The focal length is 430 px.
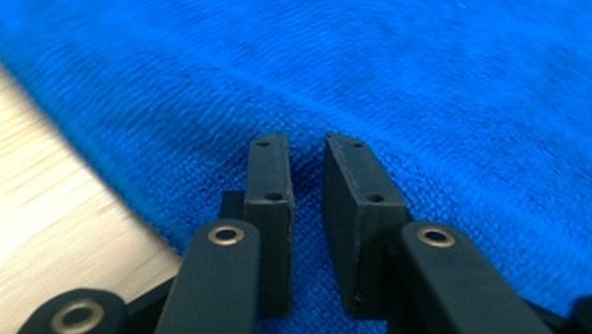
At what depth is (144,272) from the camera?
0.109 m

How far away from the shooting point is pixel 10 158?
4.59 inches

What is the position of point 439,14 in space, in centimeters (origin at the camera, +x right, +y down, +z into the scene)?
(6.9, -7.4, 20.7)

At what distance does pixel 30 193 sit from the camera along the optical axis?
0.114 meters

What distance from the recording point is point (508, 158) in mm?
184

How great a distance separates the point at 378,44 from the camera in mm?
190

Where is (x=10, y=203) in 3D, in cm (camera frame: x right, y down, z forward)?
(-7.8, 1.0, 11.1)

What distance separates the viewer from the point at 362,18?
0.635 feet

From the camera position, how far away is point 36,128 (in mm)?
123

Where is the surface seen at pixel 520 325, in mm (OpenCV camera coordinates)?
(28, 20, 58)

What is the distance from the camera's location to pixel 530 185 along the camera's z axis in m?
0.181

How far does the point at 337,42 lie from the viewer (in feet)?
0.604
